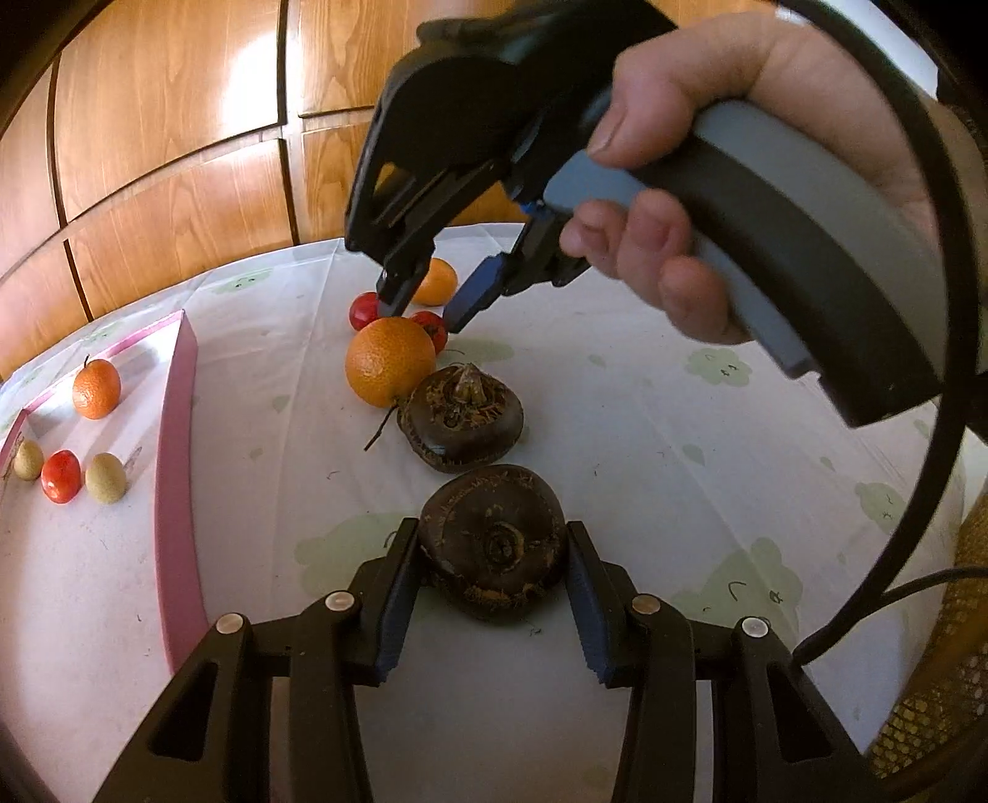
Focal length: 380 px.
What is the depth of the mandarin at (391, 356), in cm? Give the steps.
Real size ≈ 4.1 cm
Edge pixels: (351, 388), (425, 330)
Size in pixels = sqrt((425 - 351)^2 + (388 - 330)^2) = 94 px
Depth = focal length * real size / size in pixels = 380 * 4.1 / 94 = 16.6 cm
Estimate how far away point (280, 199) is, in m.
0.338
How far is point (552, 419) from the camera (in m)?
0.172
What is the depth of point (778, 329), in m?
0.049
